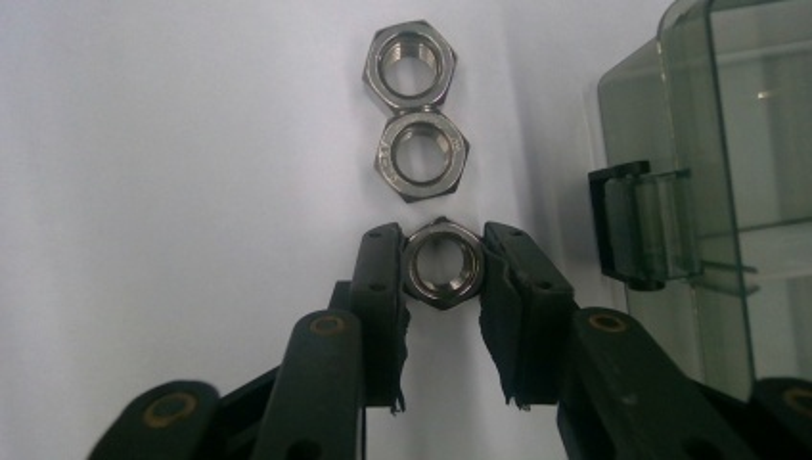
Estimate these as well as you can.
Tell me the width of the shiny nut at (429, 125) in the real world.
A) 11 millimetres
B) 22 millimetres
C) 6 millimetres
B
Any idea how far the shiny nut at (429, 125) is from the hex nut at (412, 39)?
21 millimetres
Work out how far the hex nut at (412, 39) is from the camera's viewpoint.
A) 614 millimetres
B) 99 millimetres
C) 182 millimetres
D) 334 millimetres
B
